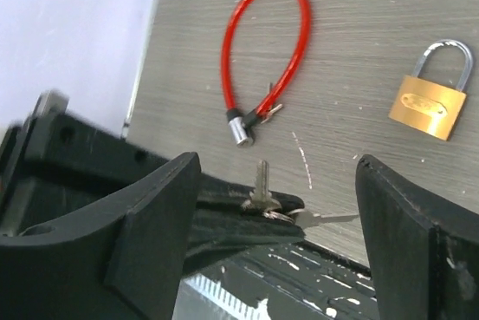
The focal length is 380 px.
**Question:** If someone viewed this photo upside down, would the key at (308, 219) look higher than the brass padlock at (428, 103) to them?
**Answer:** yes

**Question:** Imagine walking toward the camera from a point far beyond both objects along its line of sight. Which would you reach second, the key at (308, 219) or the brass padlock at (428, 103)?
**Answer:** the key

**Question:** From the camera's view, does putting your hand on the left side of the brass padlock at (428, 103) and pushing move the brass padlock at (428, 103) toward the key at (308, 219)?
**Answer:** no

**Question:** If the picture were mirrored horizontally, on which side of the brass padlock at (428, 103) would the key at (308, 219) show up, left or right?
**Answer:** right

